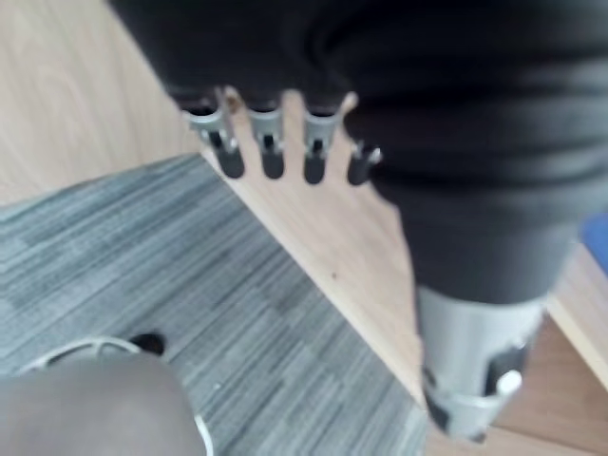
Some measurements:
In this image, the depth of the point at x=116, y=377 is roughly 4.0 inches.
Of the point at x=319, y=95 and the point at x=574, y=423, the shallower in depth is the point at x=319, y=95.
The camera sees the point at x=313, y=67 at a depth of 2.1 inches.
